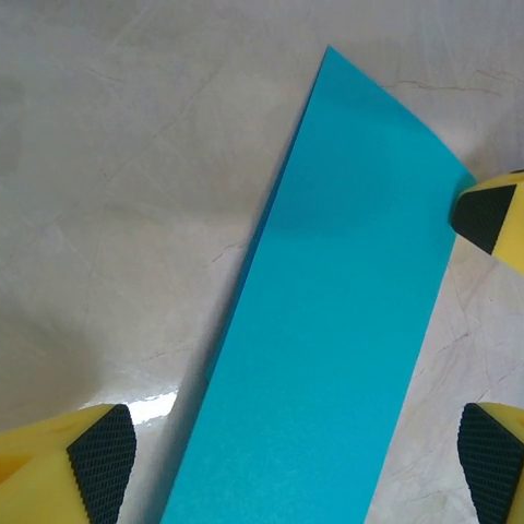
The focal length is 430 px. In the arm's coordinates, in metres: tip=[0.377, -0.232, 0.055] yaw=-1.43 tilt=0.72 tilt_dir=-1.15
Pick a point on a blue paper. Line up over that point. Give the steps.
Blue paper: at (294, 428)
Going straight down, the gripper lands at: (214, 365)
Offset right in the image ≈ 0.028 m
Offset up in the image ≈ -0.033 m
Image right, in the arm's axes = (cos(yaw), sin(yaw)) = (cos(-1.43), sin(-1.43)) = (0.140, -0.990)
Image up, in the arm's axes = (-sin(yaw), cos(yaw)) = (0.990, 0.140)
Move = offset right * image right + offset up * image up = 0.028 * (0.140, -0.990) + (-0.033) * (0.990, 0.140) = (-0.029, -0.032) m
Goal = tip + move = (0.377, -0.232) + (-0.029, -0.032) = (0.348, -0.264) m
Length of the move = sqrt((-0.029)^2 + (-0.032)^2) = 0.043 m
Already lined up (within 0.02 m)? 0.043 >= 0.02, so no
